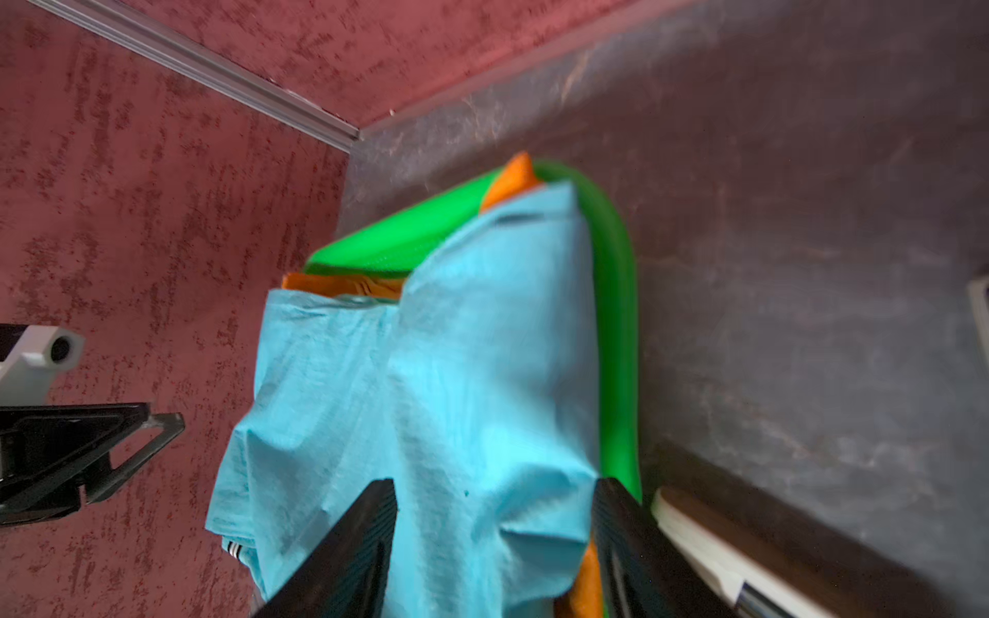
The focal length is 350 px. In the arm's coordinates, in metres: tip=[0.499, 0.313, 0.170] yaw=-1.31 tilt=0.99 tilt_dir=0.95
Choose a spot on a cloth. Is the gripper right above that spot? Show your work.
Cloth: pixel (438, 391)
Going straight down, the gripper lands at: (567, 479)
Error right in the picture ≈ -0.061 m
Error up in the picture ≈ 0.029 m
Picture right, in the arm's axes = (cos(yaw), sin(yaw)) = (cos(-1.31), sin(-1.31)) = (0.258, -0.966)
Picture up, in the arm's axes = (-sin(yaw), cos(yaw)) = (0.966, 0.258)
Move = error right * picture right + error up * picture up = -0.061 * (0.258, -0.966) + 0.029 * (0.966, 0.258) = (0.012, 0.066) m
Target = tip + move = (0.499, 0.313) + (0.012, 0.066) = (0.511, 0.379) m
Length of the move = sqrt(0.012^2 + 0.066^2) = 0.067 m
Lined up (within 0.02 m)? 0.067 >= 0.02, so no
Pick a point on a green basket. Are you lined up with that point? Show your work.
Green basket: pixel (389, 247)
Going straight down, the gripper lands at: (567, 479)
Error right in the picture ≈ -0.167 m
Error up in the picture ≈ 0.134 m
Picture right, in the arm's axes = (cos(yaw), sin(yaw)) = (cos(-1.31), sin(-1.31)) = (0.258, -0.966)
Picture up, in the arm's axes = (-sin(yaw), cos(yaw)) = (0.966, 0.258)
Move = error right * picture right + error up * picture up = -0.167 * (0.258, -0.966) + 0.134 * (0.966, 0.258) = (0.086, 0.196) m
Target = tip + move = (0.499, 0.313) + (0.086, 0.196) = (0.585, 0.509) m
Length of the move = sqrt(0.086^2 + 0.196^2) = 0.214 m
Lined up (within 0.02 m)? 0.214 >= 0.02, so no
